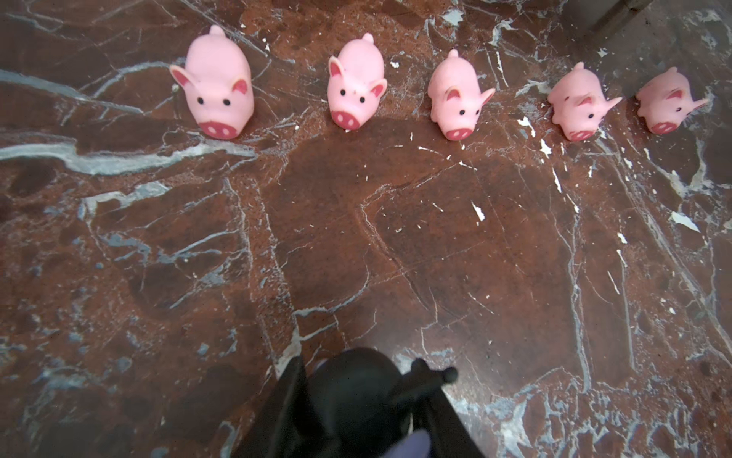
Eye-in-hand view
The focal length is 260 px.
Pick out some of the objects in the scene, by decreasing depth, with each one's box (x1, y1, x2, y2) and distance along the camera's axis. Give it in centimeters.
1. pink pig toy: [548, 62, 622, 142], 18.2 cm
2. pink pig toy: [428, 49, 495, 140], 15.5 cm
3. pink pig toy: [327, 33, 387, 130], 14.0 cm
4. pink pig toy: [170, 25, 254, 140], 12.3 cm

